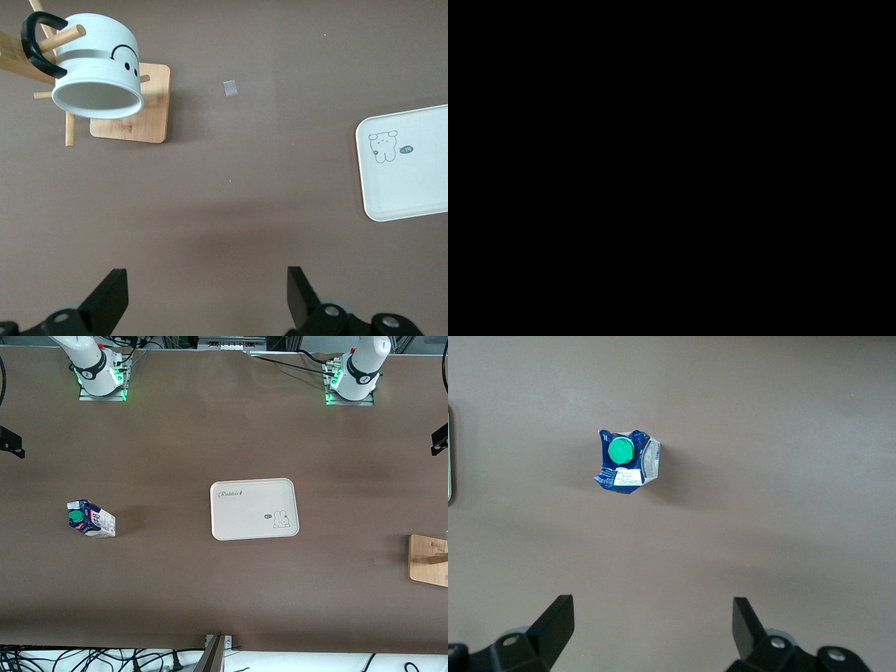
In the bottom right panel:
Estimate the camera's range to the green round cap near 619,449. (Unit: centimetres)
Approximately 33.7 cm.
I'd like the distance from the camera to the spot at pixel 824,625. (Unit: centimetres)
58.3 cm, roughly.
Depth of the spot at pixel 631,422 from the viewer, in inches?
Maybe 20.6 in.
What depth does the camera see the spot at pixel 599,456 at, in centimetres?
Depth: 53.7 cm.
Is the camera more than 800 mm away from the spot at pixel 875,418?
no
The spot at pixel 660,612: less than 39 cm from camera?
no
